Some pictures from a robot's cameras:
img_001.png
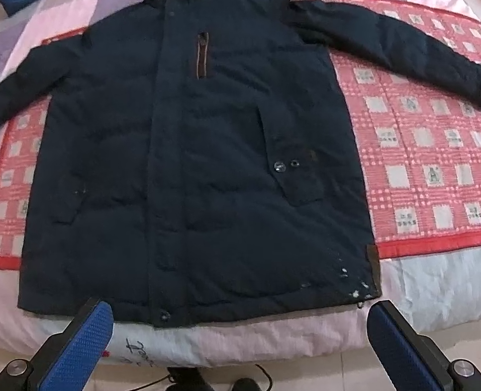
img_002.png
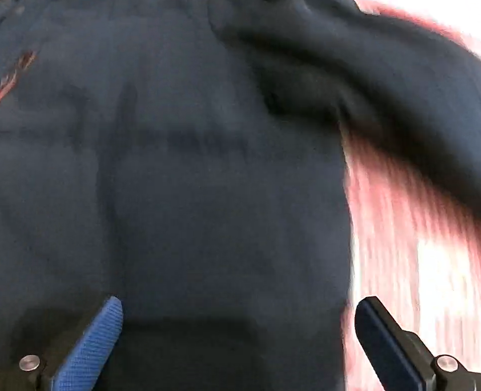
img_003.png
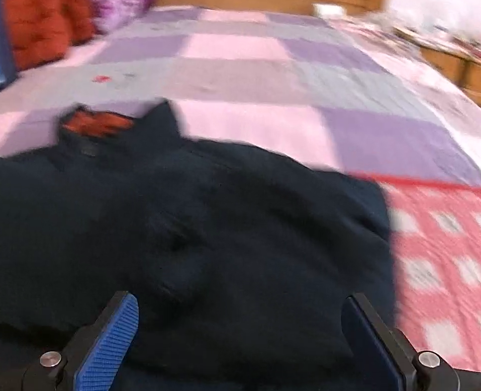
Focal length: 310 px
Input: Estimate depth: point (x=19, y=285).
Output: ~195 mm
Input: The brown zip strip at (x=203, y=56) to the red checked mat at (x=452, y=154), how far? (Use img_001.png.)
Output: ~541 mm
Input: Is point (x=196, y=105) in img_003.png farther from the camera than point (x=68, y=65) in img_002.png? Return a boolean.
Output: True
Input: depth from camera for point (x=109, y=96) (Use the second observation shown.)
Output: ~156 mm
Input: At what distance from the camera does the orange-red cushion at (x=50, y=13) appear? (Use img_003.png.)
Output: ~824 mm
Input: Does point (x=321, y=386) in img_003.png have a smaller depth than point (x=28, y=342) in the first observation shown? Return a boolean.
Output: True
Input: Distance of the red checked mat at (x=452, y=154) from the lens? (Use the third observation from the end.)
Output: ~516 mm
